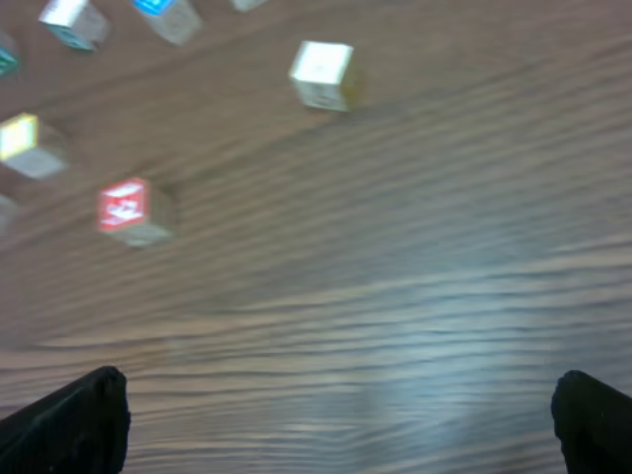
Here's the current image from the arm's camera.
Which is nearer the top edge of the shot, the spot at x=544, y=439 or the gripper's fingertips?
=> the gripper's fingertips
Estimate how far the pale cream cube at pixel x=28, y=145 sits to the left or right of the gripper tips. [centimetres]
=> 23.0 cm to the left
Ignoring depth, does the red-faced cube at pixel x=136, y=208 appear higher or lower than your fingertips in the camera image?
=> higher
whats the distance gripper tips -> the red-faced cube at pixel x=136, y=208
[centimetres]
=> 21.2 cm
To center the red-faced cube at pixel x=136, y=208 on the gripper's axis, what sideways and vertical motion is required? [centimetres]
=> 12.9 cm to the left, 2.0 cm down
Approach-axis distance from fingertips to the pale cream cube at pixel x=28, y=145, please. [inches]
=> 8.9 in
